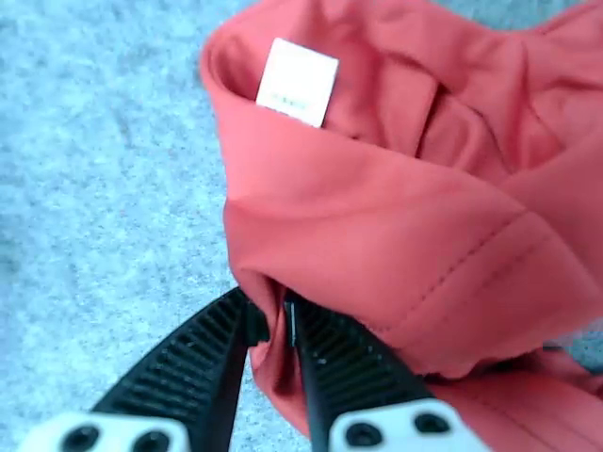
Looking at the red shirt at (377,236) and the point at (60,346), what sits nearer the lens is the red shirt at (377,236).
